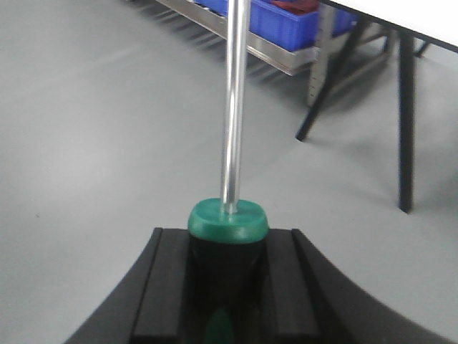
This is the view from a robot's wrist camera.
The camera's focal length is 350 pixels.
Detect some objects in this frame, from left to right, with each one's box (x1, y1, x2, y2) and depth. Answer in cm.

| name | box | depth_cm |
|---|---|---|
| metal shelf rack | [157, 0, 394, 105] | 163.8 |
| blue plastic bin | [195, 0, 356, 52] | 153.0 |

